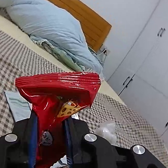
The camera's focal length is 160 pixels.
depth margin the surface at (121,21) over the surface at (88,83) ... 195.6 cm.
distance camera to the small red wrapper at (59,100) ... 11.5 cm.
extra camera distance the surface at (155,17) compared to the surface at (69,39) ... 97.6 cm.
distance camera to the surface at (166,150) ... 63.6 cm.
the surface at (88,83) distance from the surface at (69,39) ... 97.5 cm.
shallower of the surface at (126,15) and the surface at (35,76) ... The surface at (35,76).
